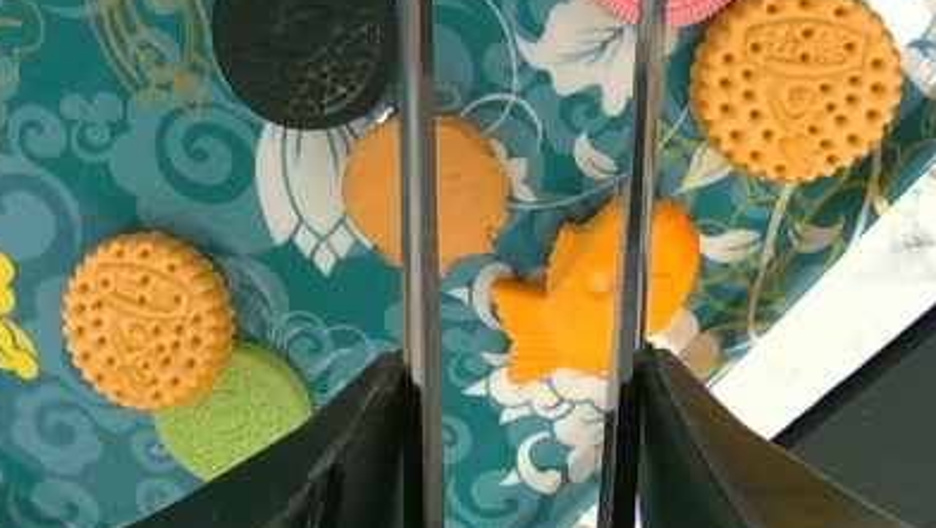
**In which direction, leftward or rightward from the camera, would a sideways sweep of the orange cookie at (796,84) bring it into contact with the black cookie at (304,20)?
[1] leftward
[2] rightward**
1

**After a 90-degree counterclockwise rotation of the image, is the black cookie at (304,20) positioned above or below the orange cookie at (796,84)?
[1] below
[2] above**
1

